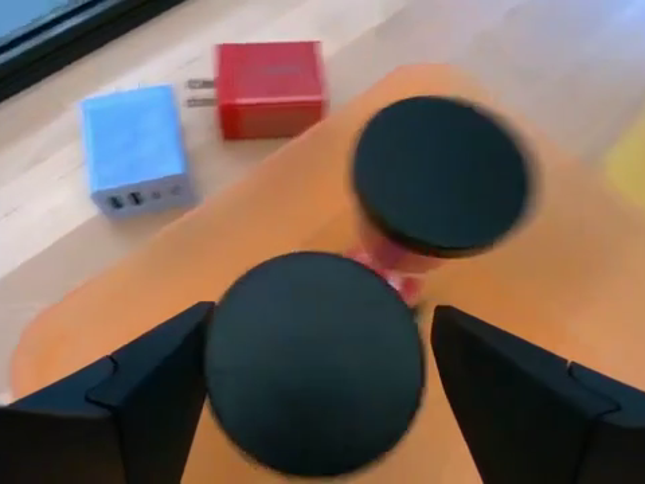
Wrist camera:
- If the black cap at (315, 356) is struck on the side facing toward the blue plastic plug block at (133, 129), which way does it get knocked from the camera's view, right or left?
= right
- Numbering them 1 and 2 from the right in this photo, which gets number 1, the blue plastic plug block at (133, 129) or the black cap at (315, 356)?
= the black cap
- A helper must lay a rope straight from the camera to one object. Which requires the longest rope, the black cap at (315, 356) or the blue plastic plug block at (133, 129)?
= the blue plastic plug block
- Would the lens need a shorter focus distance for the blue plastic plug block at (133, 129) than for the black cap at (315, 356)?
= no
